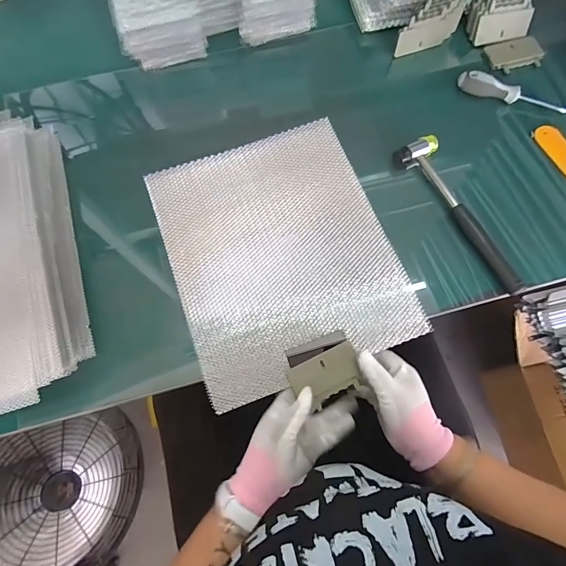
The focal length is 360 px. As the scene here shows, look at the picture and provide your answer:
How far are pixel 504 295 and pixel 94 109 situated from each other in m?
0.935

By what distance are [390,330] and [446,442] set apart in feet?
0.437

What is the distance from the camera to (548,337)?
0.609 m

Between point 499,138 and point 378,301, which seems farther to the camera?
point 499,138

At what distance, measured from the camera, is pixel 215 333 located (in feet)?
1.430

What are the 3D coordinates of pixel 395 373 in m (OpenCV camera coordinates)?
(0.134, 0.107, 0.426)

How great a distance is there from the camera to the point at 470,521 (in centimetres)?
25.5

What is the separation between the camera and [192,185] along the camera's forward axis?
19.50 inches

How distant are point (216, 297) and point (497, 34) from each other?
0.601 meters

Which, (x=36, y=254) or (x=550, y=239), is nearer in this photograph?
(x=36, y=254)

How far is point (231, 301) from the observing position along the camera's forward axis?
450 mm

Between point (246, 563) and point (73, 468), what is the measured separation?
0.754 metres

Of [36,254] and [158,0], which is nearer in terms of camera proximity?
[36,254]

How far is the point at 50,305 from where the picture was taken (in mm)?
401

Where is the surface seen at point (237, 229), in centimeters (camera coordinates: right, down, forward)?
(-6.1, -7.2, 48.4)

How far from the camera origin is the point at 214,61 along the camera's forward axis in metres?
0.599

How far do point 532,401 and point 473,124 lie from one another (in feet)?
1.999

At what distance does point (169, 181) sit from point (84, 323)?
21.3cm

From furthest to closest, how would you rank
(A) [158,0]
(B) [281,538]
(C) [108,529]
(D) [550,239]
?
(C) [108,529], (D) [550,239], (A) [158,0], (B) [281,538]

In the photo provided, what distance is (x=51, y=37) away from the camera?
2.418 ft

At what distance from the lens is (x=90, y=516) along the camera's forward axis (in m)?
0.830

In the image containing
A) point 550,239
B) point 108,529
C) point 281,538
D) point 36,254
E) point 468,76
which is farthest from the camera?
point 108,529

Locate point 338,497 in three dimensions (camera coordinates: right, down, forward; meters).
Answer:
(0.046, 0.179, 0.301)
